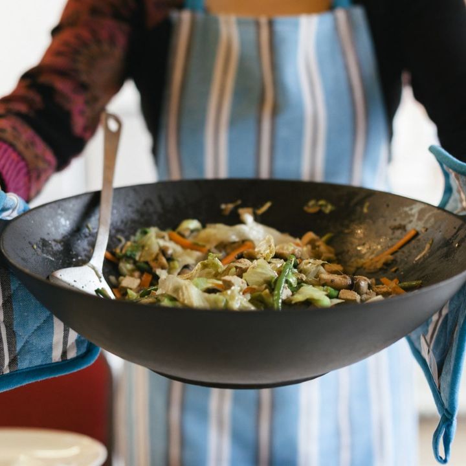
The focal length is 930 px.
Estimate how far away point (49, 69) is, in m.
0.984
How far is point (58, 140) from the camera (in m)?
0.962
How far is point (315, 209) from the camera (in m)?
0.878
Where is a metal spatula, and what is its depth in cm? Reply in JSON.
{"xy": [94, 268], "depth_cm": 77.5}
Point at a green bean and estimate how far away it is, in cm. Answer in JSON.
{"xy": [281, 282], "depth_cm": 68.7}
